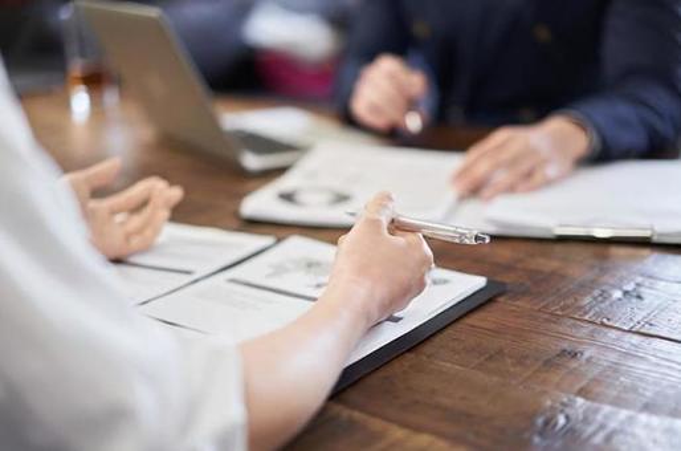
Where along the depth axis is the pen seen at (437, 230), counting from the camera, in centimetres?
126.6 centimetres
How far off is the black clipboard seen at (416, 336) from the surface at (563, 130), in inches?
22.2 inches
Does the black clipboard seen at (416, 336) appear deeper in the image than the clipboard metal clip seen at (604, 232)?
no
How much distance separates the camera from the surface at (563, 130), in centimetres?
169.7 centimetres
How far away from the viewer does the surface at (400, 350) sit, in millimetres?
1184 millimetres
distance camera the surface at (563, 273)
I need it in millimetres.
1371 millimetres
